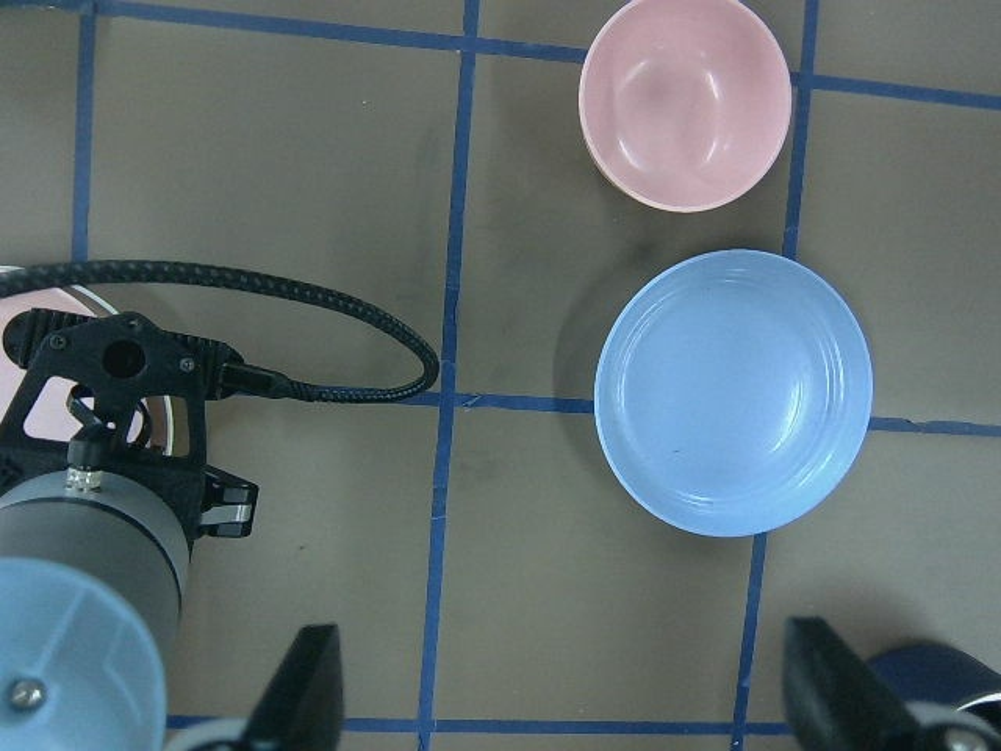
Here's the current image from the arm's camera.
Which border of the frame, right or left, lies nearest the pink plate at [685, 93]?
right
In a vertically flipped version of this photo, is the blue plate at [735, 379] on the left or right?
right
